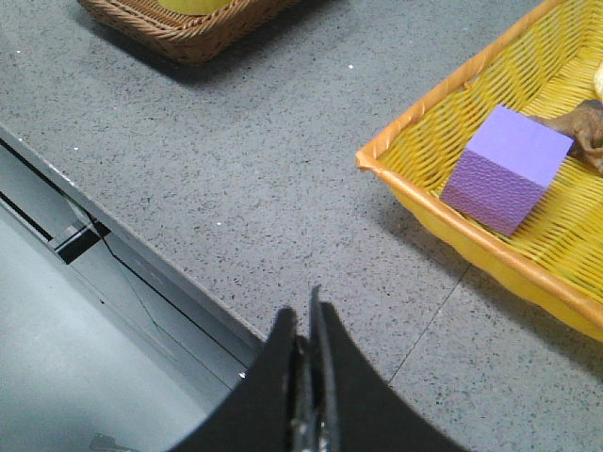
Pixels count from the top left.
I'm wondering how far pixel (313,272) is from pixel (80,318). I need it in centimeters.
109.1
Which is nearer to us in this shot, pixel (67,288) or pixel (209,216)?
pixel (209,216)
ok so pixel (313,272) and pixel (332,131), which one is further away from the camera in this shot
pixel (332,131)
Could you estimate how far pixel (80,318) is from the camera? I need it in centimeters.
124.1
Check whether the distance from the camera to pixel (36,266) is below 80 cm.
No
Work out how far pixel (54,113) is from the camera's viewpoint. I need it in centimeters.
45.8
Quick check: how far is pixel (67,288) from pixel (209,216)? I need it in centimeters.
108.8
